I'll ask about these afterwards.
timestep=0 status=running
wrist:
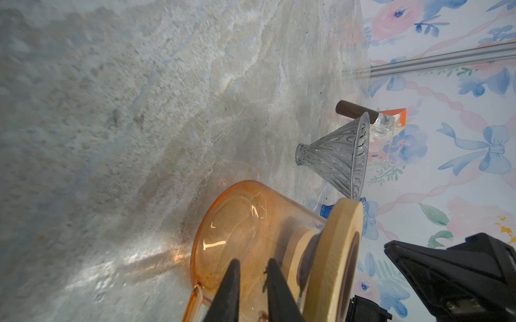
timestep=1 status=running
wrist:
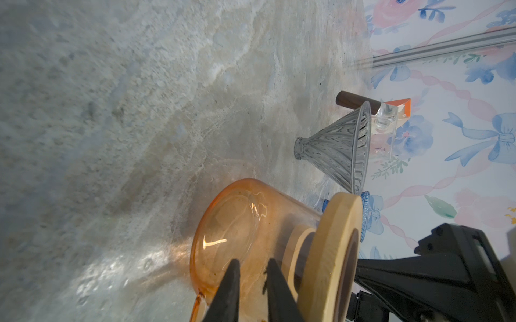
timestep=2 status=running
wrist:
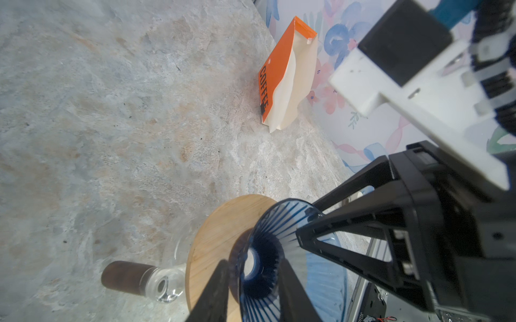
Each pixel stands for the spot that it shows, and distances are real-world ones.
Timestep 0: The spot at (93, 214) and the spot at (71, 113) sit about 5cm from each other.
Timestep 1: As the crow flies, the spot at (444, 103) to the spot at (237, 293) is 91cm.
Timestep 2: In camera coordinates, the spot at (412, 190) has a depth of 10cm.
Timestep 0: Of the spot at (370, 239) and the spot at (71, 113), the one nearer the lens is the spot at (71, 113).
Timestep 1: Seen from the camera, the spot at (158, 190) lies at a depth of 12cm.
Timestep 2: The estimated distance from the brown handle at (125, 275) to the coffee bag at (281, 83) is 32cm.
